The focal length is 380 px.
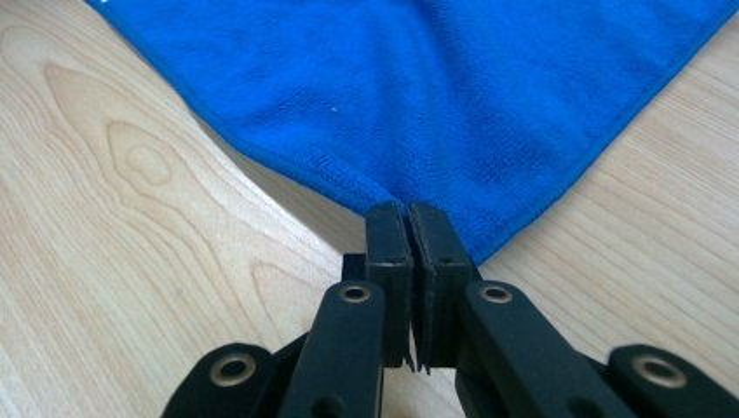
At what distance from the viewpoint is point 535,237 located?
13.8 cm

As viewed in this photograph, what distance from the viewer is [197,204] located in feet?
0.475

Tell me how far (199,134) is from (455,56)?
0.397 feet

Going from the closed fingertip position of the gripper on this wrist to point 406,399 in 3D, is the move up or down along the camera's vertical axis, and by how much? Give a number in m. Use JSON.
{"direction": "down", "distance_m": 0.051}

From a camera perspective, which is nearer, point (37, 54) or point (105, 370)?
point (105, 370)

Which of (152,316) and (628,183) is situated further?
(628,183)

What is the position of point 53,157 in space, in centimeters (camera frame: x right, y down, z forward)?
(-13.1, -2.1, 15.5)

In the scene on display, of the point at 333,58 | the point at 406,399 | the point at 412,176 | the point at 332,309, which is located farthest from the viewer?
the point at 333,58

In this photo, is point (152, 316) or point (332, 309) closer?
point (332, 309)

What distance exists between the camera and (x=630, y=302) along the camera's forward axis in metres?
0.129

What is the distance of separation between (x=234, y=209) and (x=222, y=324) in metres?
0.043

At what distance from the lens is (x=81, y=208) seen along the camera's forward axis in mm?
144

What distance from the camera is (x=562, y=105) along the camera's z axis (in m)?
0.169

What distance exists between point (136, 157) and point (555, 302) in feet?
0.558

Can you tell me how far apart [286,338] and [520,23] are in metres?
0.187

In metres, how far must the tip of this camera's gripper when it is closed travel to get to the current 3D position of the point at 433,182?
0.034

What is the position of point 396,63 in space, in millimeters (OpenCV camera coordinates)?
(13, -67, 174)

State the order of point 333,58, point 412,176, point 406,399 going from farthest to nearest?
point 333,58 → point 412,176 → point 406,399

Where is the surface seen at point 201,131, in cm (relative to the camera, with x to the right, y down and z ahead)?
(-7.2, -3.3, 16.3)

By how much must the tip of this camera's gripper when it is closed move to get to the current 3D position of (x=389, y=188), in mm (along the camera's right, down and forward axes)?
(-1, -14, 25)

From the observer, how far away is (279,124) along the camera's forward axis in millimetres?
161

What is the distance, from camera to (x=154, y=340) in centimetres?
12.1

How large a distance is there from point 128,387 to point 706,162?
0.232 meters

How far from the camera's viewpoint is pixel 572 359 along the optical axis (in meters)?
0.053

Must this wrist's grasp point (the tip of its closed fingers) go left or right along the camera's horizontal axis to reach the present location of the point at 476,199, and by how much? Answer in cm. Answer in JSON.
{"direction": "right", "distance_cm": 3.0}

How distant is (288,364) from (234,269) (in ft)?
0.256

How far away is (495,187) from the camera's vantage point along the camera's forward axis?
0.140 m
